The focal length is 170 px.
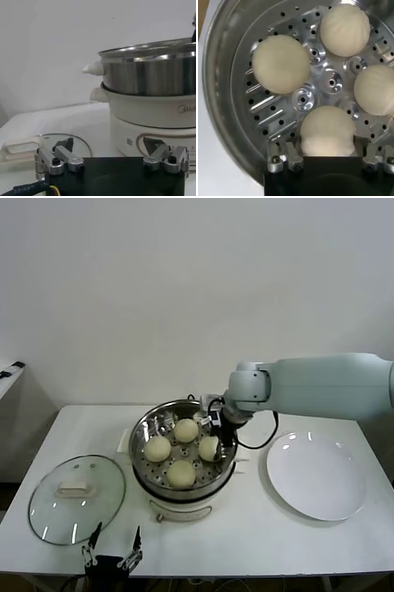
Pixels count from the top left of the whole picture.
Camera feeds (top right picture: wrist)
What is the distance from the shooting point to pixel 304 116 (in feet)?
0.814

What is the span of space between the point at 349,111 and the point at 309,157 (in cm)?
12.3

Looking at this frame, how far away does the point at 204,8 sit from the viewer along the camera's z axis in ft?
3.713

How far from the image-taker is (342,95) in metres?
0.257

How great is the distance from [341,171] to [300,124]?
4.39 inches

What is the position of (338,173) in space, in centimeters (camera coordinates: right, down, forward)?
(3.4, 6.1, 13.6)

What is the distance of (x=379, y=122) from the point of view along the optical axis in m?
0.255

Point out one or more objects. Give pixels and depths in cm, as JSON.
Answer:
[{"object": "basket floor", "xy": [328, 82], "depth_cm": 25.8}]

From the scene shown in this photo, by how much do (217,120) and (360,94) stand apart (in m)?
0.178

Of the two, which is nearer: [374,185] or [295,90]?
[374,185]

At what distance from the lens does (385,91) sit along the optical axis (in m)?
0.217

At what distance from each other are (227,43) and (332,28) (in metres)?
0.133

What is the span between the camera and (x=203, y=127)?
379 mm

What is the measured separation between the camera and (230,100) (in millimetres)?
221

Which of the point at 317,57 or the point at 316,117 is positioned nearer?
the point at 316,117

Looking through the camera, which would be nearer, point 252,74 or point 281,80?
point 281,80

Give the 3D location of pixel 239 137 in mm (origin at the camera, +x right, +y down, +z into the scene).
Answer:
(-62, 44, 205)

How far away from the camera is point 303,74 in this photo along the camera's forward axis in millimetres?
221
